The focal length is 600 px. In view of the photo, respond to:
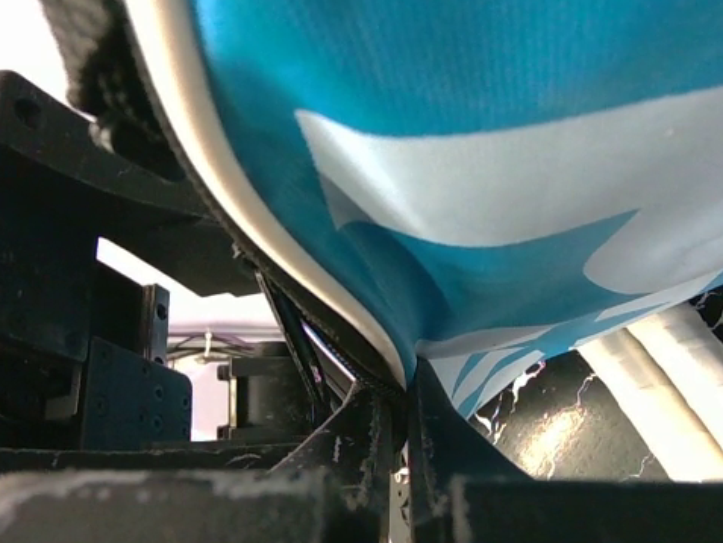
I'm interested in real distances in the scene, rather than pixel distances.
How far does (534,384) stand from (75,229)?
280 millimetres

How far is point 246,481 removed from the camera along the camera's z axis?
0.113 feet

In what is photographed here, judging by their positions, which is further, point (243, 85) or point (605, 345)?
point (605, 345)

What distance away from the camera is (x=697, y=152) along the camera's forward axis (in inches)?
3.69

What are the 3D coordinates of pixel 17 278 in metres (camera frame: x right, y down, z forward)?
(-0.086, 0.002, 0.155)

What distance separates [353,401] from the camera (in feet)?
0.360

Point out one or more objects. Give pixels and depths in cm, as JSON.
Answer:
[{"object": "blue fabric", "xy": [557, 150], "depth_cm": 8.4}]

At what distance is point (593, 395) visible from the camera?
0.315 m

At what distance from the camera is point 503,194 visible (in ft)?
0.297

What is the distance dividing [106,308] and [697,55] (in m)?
0.190

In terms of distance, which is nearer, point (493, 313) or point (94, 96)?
point (94, 96)

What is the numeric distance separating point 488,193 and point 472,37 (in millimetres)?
28

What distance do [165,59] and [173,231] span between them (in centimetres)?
12.0

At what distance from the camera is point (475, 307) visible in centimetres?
13.0

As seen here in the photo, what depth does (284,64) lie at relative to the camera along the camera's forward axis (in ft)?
0.218

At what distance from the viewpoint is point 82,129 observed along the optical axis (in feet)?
0.541

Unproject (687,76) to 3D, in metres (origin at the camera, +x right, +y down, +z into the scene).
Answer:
(0.044, -0.026, 0.076)

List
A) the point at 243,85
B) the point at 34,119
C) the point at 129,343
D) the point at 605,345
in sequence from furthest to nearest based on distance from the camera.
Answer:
the point at 605,345, the point at 129,343, the point at 34,119, the point at 243,85
